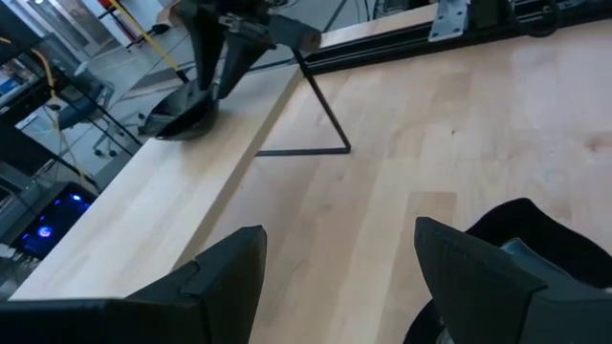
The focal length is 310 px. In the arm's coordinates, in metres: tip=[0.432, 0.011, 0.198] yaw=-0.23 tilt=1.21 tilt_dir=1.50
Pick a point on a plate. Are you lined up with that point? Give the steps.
Plate: pixel (521, 238)
Where the gripper would land if lowered straight down: below the image
Error right in the image ≈ 0.107 m
Error up in the image ≈ 0.087 m
Image right, in the arm's axes = (cos(yaw), sin(yaw)) = (cos(-0.23), sin(-0.23)) = (0.974, -0.228)
Image up, in the arm's axes = (-sin(yaw), cos(yaw)) = (0.228, 0.974)
Move = error right × image right + error up × image up = 0.107 × (0.974, -0.228) + 0.087 × (0.228, 0.974) = (0.124, 0.060) m
Goal = tip + move = (0.432, 0.011) + (0.124, 0.060) = (0.556, 0.071) m
Length of the move = √(0.124² + 0.060²) = 0.138 m
Lined up (within 0.02 m)? 0.138 ≥ 0.02, so no
